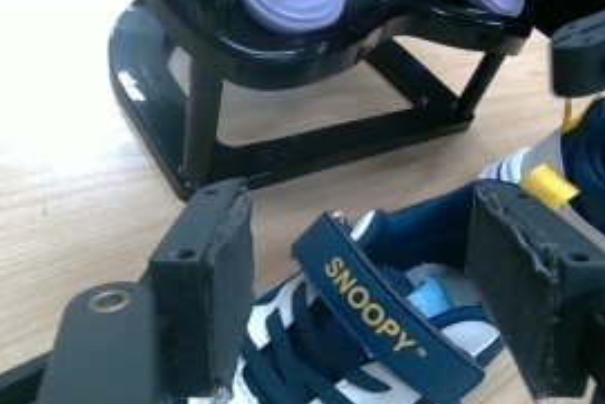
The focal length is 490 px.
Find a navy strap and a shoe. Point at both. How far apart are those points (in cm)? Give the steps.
Navy strap: at (429, 364), depth ≈ 16.4 cm
Shoe: at (371, 347), depth ≈ 16.4 cm
Difference in the image plane ≈ 2.1 cm
Depth difference = 16.4 − 16.4 = 0.0 cm
Total distance = √(difference in the image plane² + depth difference²) = √(2.1² + 0.0²) = 2.1 cm
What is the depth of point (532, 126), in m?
0.461
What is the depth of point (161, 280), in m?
0.078
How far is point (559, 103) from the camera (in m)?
0.511
